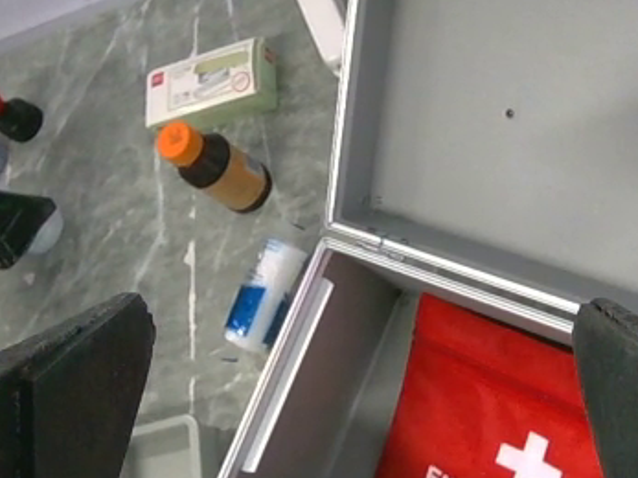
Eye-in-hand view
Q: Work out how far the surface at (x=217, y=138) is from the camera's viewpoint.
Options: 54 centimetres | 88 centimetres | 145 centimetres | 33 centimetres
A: 54 centimetres
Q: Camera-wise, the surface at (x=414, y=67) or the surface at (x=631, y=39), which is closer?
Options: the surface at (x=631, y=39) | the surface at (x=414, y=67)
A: the surface at (x=631, y=39)
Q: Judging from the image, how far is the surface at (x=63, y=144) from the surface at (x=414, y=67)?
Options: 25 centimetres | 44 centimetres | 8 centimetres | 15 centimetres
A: 44 centimetres
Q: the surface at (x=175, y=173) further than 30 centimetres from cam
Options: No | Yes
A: Yes
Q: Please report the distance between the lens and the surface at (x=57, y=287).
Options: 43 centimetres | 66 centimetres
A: 66 centimetres
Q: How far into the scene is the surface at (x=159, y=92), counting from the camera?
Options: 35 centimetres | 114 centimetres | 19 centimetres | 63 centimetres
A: 63 centimetres
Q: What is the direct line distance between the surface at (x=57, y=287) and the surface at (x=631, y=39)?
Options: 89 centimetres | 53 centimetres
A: 53 centimetres
